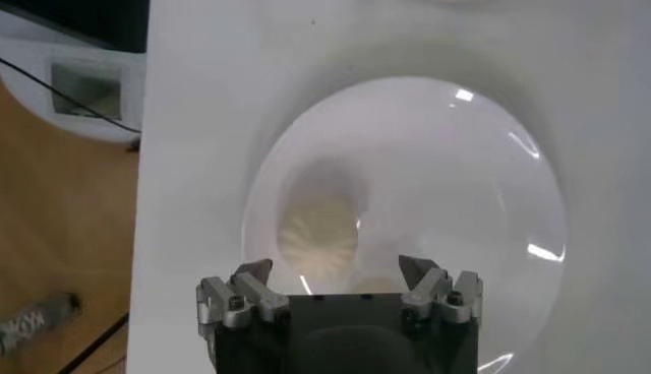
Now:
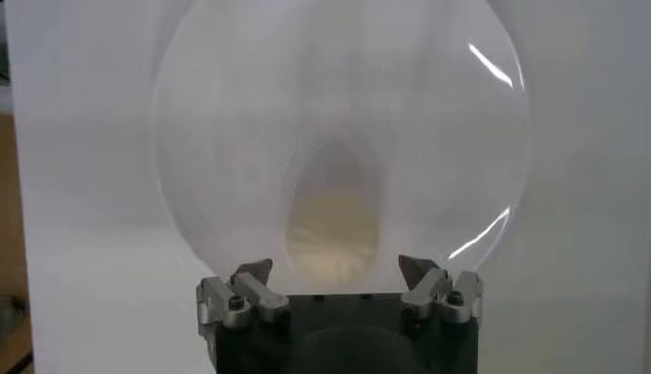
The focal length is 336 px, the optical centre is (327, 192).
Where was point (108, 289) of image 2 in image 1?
[188, 342]
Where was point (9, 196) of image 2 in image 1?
[80, 205]
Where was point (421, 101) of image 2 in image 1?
[468, 212]
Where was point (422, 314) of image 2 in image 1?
on the gripper
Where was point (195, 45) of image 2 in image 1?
[285, 157]
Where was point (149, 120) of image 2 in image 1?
[238, 209]
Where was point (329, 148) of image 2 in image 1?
[383, 246]
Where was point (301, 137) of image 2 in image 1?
[361, 235]
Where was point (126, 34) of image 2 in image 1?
[229, 139]
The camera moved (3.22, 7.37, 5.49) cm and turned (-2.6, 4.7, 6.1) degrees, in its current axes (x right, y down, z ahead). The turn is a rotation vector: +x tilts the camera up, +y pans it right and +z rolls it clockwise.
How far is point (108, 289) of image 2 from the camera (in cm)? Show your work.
Match in image 1: (188, 342)
Lens distortion: small
Corrected for the turn = (188, 342) rotated by (2.6, -4.7, -6.1) degrees = (174, 345)
Parallax in x = 174 - 108 = 66 px
Pixels from centre = 174 - 327 = -153 px
Depth = (focal length * move right - pixels from centre * move ahead) / parallax = (336 * 3.22 - (-153) * 5.49) / 66 = (1081.92 - (-839.97)) / 66 = 1921.89 / 66 = 29.1 cm
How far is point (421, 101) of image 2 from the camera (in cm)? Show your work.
Match in image 1: (468, 212)
Lens distortion: small
Corrected for the turn = (468, 212) rotated by (2.6, -4.7, -6.1) degrees = (437, 183)
Parallax in y = 183 - 101 = 82 px
Pixels from centre = 183 - 192 = -9 px
Depth = (focal length * move down - pixels from centre * move ahead) / parallax = (336 * 7.37 - (-9) * 5.49) / 82 = (2476.32 - (-49.41)) / 82 = 2525.73 / 82 = 30.8 cm
